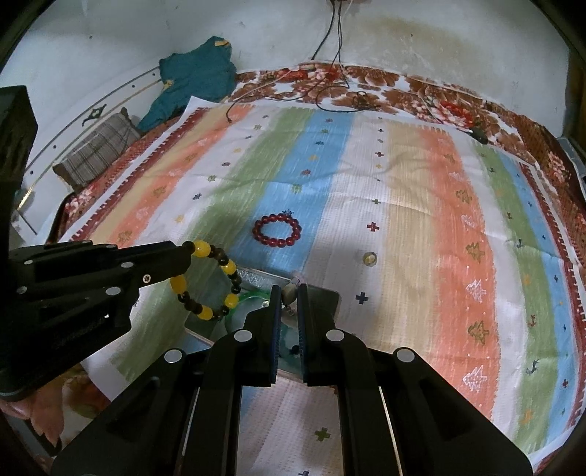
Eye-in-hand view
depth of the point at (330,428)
171 mm
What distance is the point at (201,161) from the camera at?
503 mm
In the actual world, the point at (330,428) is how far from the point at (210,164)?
541 mm
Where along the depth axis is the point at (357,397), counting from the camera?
50 mm
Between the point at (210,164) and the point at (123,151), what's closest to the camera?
The point at (210,164)
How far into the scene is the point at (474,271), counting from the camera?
268 mm
